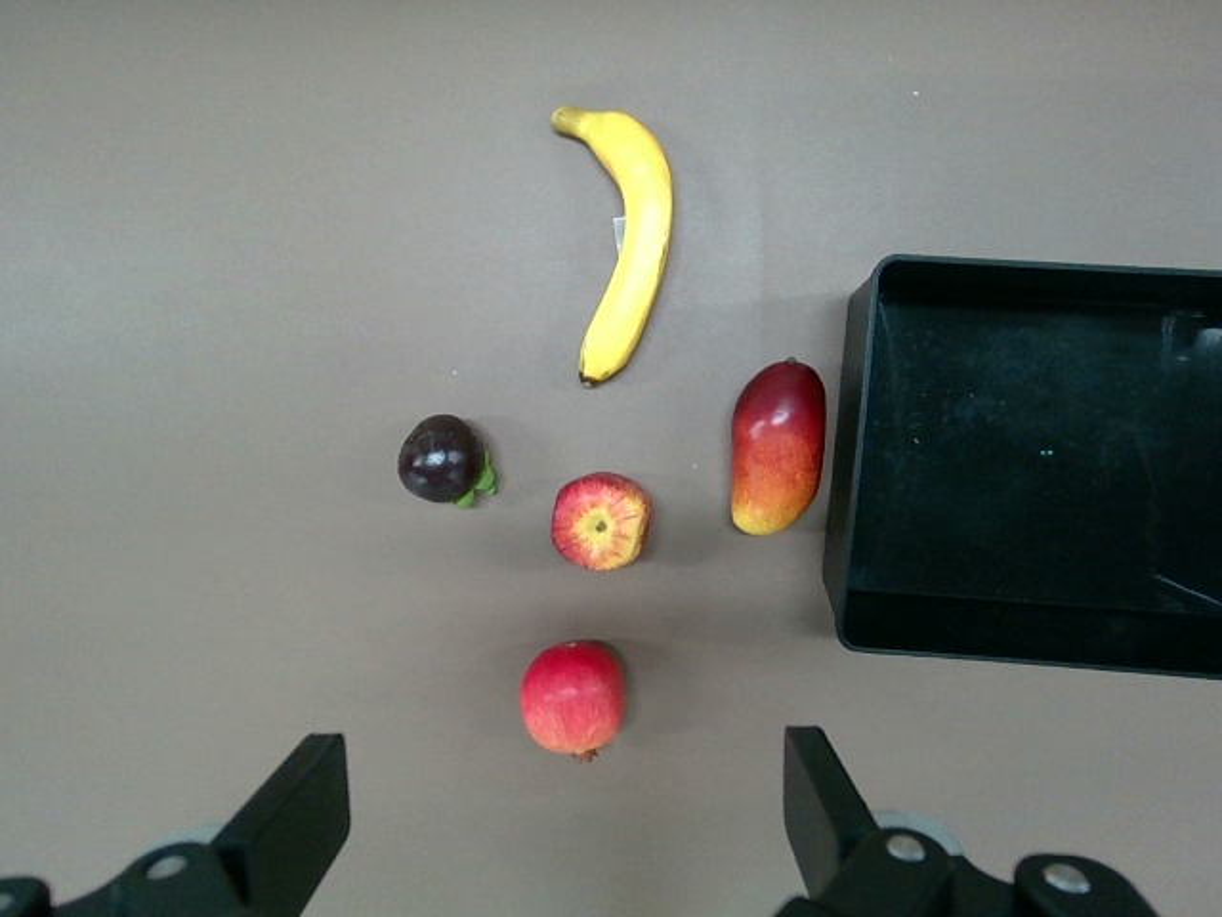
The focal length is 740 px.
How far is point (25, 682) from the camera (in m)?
0.61
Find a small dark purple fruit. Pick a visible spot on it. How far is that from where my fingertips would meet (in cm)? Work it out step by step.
Where the fingertips would meet: at (570, 746), depth ≈ 16.4 cm
Small dark purple fruit: at (443, 457), depth ≈ 50.4 cm
Forward = object depth - fingertip depth = 50.4 - 16.4 = 34.0 cm
Right of the fingertips ≈ -10.7 cm
Down from the fingertips ≈ -6.9 cm
Straight-line distance = √(forward² + right² + down²) = √(34.0² + (-10.7)² + (-6.9)²) = 36.3 cm
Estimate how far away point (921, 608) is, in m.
0.52
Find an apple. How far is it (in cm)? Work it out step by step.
Position in the image: (600, 514)
Edge pixels: (601, 472), (601, 570)
Apparent size = 570 - 472 = 98 px
Physical size ≈ 6.6 cm
Distance = focal length × physical size / apparent size = 740 × 6.6 / 98 = 49.8 cm
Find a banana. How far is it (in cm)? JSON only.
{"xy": [617, 138], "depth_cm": 48.9}
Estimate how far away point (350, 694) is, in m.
0.59
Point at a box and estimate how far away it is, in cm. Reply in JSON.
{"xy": [1024, 491], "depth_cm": 53.3}
